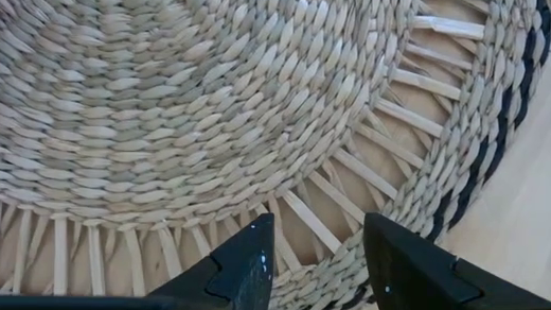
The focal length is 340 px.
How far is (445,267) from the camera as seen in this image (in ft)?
0.222

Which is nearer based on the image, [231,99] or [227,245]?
[227,245]

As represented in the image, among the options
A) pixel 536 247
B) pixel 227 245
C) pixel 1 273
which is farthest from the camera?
pixel 536 247

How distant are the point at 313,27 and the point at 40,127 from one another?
0.120 m

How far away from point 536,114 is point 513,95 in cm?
1.8

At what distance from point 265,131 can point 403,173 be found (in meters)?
0.064

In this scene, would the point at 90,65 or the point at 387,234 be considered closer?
the point at 387,234

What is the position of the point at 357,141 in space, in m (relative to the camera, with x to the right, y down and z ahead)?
(0.036, -0.006, 0.150)

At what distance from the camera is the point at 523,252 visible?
0.159 metres

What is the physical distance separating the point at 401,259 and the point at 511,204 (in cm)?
11.8

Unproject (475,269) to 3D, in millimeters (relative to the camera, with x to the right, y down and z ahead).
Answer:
(40, 23, 67)

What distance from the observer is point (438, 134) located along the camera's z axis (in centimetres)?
15.3

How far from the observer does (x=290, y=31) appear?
14.7 cm

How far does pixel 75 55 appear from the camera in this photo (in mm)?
140

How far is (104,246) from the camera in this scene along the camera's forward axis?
0.141 m

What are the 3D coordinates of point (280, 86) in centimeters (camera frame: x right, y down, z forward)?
(0.2, -2.9, 14.7)

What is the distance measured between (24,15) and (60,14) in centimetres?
1.4

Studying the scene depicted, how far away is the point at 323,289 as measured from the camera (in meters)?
0.147

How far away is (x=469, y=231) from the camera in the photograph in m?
0.156

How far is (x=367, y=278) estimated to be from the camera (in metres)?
0.148

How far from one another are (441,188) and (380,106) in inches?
1.79

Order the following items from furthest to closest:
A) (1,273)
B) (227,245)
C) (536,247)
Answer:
(536,247), (1,273), (227,245)

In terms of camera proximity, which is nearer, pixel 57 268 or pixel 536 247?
pixel 57 268
